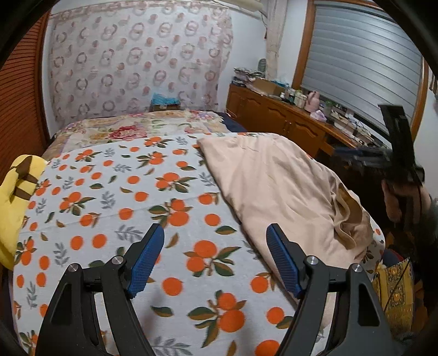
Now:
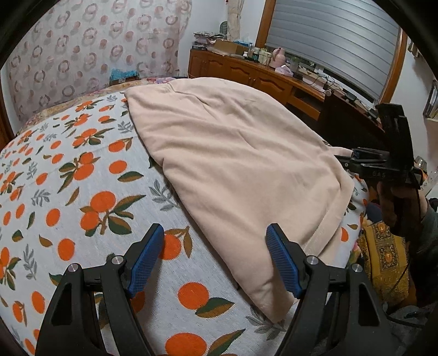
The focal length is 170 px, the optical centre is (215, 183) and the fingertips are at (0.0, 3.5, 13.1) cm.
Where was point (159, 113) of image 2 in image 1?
[235, 169]
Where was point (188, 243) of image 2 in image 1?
[272, 281]
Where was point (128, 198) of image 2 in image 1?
[227, 248]
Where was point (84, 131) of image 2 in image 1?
[164, 173]
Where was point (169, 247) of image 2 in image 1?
[260, 285]
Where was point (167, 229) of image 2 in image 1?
[259, 272]
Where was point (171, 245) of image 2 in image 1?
[261, 283]
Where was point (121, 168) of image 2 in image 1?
[215, 221]
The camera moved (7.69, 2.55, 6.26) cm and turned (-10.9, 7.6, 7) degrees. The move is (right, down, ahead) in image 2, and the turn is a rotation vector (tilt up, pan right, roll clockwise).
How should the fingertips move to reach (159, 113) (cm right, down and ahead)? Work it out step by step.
Same point in image 1: (235, 169)
Lens distortion: too large to triangulate
Depth ≈ 20.8 cm
Right of the camera ≈ -7.6 cm
Down from the camera ≈ -9.6 cm
Offset = (right, down, depth) - fingertips = (-7.6, -9.6, 20.8) - (0.0, 3.5, 13.1) = (-7.6, -13.1, 7.7) cm
Between the fingers? no
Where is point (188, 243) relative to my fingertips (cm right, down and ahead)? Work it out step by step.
Same point in image 1: (272, 281)
Lens distortion: too large to triangulate
Depth ≈ 13.0 cm
Right of the camera ≈ -2.2 cm
Down from the camera ≈ 4.8 cm
Offset = (right, down, depth) - fingertips = (-2.2, 4.8, 13.0) - (0.0, 3.5, 13.1) = (-2.2, 1.3, -0.1) cm
Between the fingers? maybe
